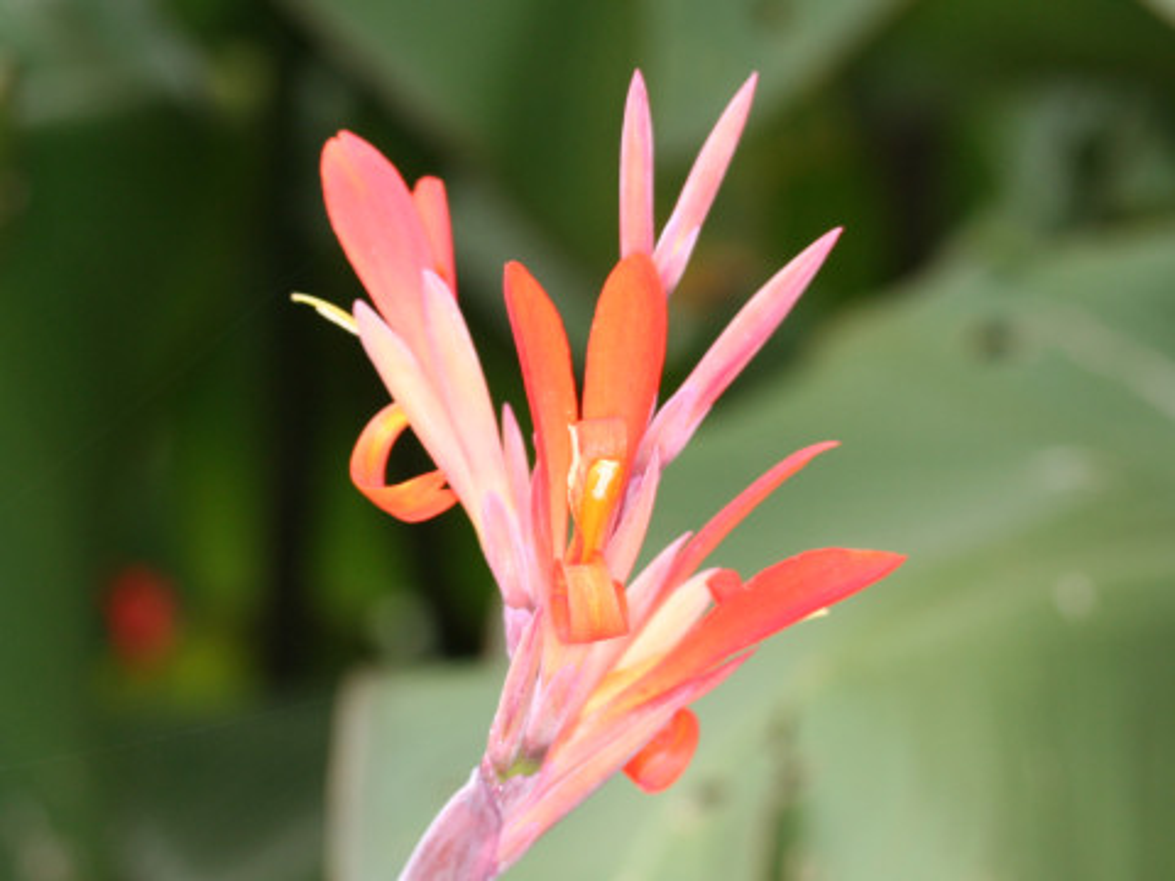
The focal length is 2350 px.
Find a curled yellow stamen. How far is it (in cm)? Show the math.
Location: (598, 502)
Edges: (583, 559), (608, 458)
Apparent span = √((608 − 583)² + (559 − 458)²) = 104 px
Physical span ≈ 1.4 cm
Distance = focal length × physical span ÷ apparent span = 2350 × 1.4 ÷ 104 = 31.6 cm
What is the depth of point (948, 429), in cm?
77.7
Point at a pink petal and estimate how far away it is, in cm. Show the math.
Location: (544, 392)
Edges: (522, 265), (561, 554)
Apparent span = √((561 − 522)² + (554 − 265)²) = 292 px
Physical span ≈ 3.7 cm
Distance = focal length × physical span ÷ apparent span = 2350 × 3.7 ÷ 292 = 29.8 cm
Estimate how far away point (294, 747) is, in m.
1.02
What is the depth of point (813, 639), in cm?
62.5
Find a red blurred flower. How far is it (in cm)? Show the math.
Location: (140, 615)
Edges: (138, 564), (145, 666)
Apparent span = √((145 − 138)² + (666 − 564)²) = 102 px
Physical span ≈ 5.3 cm
Distance = focal length × physical span ÷ apparent span = 2350 × 5.3 ÷ 102 = 122.1 cm
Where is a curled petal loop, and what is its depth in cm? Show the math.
Location: (375, 466)
Edges: (365, 427), (427, 517)
Apparent span = √((427 − 365)² + (517 − 427)²) = 109 px
Physical span ≈ 1.5 cm
Distance = focal length × physical span ÷ apparent span = 2350 × 1.5 ÷ 109 = 32.3 cm
